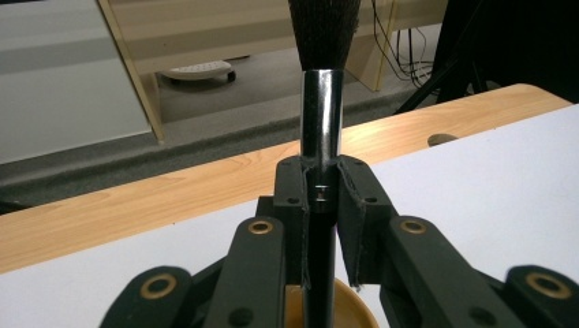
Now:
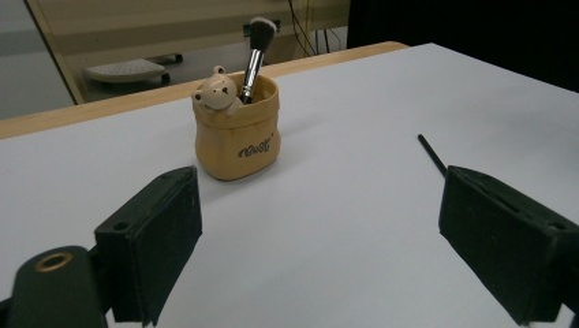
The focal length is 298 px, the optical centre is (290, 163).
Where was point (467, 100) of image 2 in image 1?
out of view
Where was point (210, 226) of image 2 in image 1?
out of view
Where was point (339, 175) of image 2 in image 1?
out of view
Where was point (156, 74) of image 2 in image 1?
[222, 72]
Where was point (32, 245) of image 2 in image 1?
out of view
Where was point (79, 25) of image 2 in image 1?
[149, 30]
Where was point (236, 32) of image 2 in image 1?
hidden
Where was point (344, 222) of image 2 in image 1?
out of view
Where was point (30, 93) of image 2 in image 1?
[102, 98]
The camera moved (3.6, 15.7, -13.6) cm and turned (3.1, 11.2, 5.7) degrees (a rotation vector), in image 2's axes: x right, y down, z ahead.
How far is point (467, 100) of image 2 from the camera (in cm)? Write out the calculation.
Same point in image 1: out of view, so can't triangulate
Depth by eye ≈ 44.1 cm
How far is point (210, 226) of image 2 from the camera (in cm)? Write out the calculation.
Same point in image 1: out of view, so can't triangulate
Depth by eye ≈ 24.5 cm
